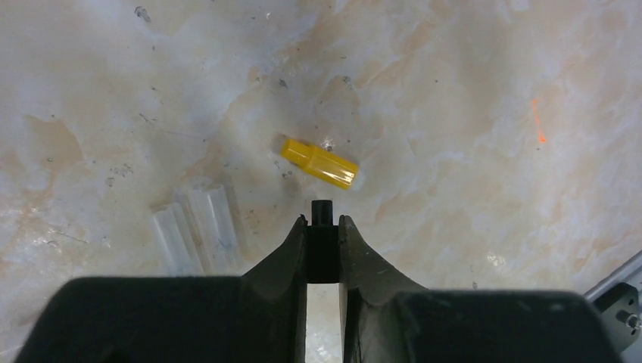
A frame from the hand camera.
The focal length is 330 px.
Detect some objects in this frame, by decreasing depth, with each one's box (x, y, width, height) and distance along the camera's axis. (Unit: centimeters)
1. yellow plastic cap: [282, 139, 76, 50]; 14.8 cm
2. clear plastic tube: [181, 185, 57, 90]; 14.4 cm
3. clear plastic tube: [153, 203, 51, 73]; 14.0 cm

